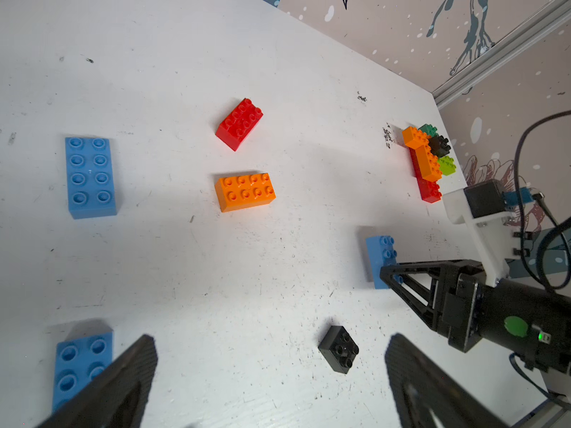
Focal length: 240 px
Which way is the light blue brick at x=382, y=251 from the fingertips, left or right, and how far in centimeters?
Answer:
14.7 cm right
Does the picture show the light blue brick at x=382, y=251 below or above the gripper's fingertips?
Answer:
above
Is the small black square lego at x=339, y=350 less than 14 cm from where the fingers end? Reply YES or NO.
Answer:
NO
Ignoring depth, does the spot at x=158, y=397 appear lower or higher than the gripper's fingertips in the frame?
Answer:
lower
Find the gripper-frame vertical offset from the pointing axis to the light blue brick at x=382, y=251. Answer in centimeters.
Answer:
10.1 cm down
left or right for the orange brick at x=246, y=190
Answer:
left
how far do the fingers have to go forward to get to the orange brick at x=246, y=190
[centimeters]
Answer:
18.3 cm
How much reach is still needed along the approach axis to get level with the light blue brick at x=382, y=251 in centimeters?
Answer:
19.4 cm
